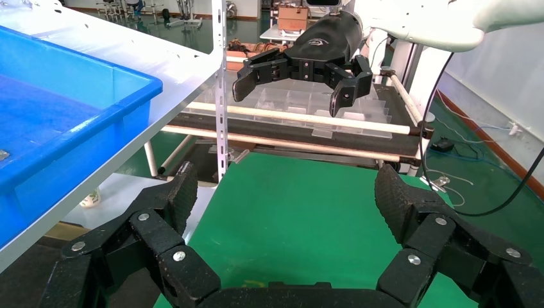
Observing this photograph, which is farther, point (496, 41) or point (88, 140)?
point (496, 41)

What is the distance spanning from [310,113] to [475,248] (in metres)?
1.04

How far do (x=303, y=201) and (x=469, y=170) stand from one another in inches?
89.33

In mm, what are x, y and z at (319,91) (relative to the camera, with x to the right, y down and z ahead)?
(221, -310, 1312)

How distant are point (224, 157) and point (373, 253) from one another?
454 millimetres

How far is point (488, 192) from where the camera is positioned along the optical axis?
211.6cm

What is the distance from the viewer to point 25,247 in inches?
8.97

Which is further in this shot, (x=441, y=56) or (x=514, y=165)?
(x=514, y=165)

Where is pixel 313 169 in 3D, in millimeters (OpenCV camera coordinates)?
(120, 34, 825)

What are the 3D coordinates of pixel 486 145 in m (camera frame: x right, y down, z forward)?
(2.066, -0.117, 2.670)

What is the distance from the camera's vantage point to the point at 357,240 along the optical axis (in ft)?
2.01

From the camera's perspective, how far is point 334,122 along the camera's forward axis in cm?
96.7

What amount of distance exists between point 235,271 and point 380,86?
126.2cm

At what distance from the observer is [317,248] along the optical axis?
1.929 feet

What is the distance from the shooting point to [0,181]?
0.619 ft

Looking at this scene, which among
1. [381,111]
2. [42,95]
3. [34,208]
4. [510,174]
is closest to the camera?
[34,208]

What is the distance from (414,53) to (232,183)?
155.3 cm

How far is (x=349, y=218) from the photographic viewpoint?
66.6 cm

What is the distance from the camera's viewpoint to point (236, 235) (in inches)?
23.60

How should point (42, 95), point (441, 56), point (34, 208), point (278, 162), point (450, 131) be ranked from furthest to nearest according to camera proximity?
point (450, 131) → point (441, 56) → point (278, 162) → point (42, 95) → point (34, 208)

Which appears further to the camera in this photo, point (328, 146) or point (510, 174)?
point (510, 174)

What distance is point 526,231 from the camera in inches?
71.68

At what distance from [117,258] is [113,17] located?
6195 mm
